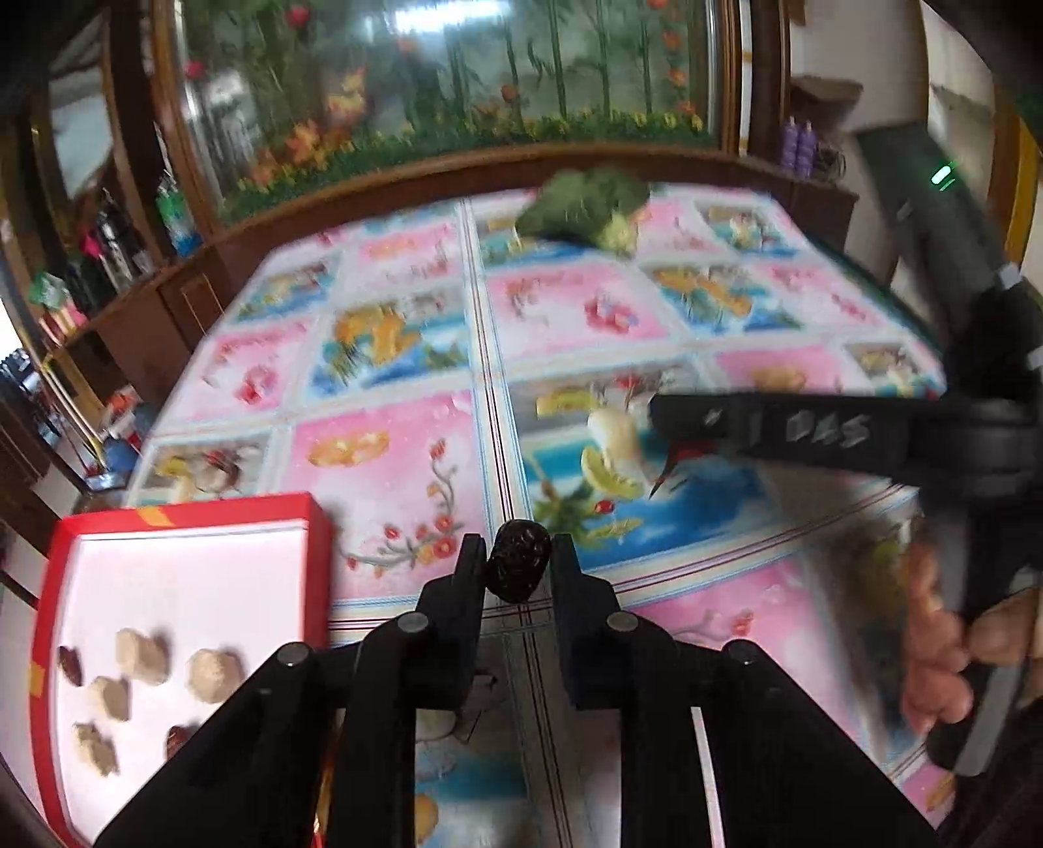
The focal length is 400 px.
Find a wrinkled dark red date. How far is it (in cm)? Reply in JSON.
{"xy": [519, 558], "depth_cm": 11.4}
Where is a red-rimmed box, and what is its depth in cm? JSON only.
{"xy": [236, 575], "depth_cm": 16.5}
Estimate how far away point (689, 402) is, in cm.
15.0
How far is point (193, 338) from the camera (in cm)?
102.3
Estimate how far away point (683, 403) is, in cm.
15.2
